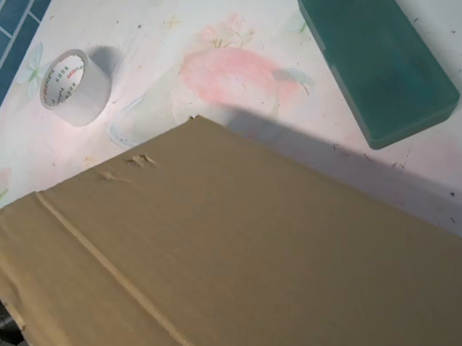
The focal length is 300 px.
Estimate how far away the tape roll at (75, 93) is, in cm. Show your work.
True size ~ 8.7 cm
Edges: (58, 116), (93, 61)
Apparent size = sqrt((93 - 58)**2 + (116 - 61)**2) = 65 px
Depth = focal length * true size / apparent size = 300 * 8.7 / 65 = 40.2 cm
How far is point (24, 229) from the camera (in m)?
0.193
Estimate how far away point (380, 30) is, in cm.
27.6
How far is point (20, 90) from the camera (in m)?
0.554
